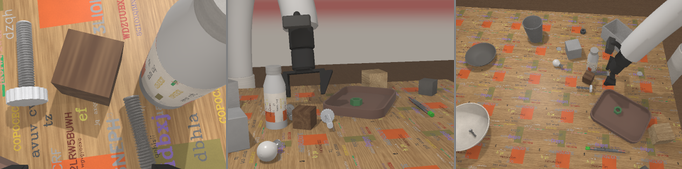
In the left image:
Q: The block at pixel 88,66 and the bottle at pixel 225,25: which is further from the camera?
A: The farther one is the block.
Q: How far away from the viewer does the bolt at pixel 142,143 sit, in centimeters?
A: Estimated at 17.0cm.
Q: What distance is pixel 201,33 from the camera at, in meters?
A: 0.091m, roughly.
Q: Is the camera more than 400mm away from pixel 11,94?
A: No
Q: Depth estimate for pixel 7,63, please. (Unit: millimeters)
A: It's 197mm away.
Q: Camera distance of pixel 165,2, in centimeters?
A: It's roughly 21.0cm from the lens.
